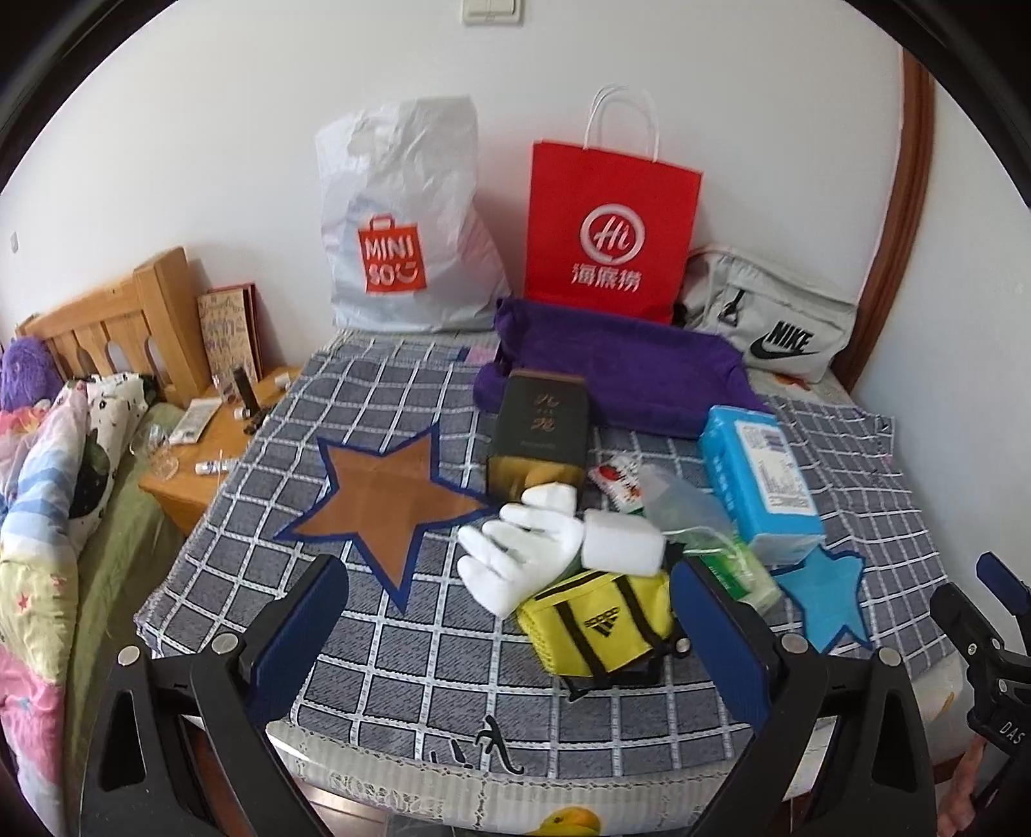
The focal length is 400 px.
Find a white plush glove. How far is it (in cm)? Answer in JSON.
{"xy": [522, 548], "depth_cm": 28.0}
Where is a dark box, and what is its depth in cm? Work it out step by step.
Pixel: (541, 431)
Edge pixels: (492, 433), (588, 445)
Span in pixels = sqrt((588 - 492)^2 + (445 - 433)^2) = 97 px
Real span ≈ 7.8 cm
Depth = focal length * real span / span in pixels = 400 * 7.8 / 97 = 32.2 cm
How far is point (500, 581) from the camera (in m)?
0.247
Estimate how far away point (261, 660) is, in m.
0.060
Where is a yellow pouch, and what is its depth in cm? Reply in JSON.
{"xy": [598, 624], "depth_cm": 24.8}
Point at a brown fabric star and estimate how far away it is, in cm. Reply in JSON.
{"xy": [386, 496], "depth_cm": 33.8}
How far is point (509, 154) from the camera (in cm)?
48.2
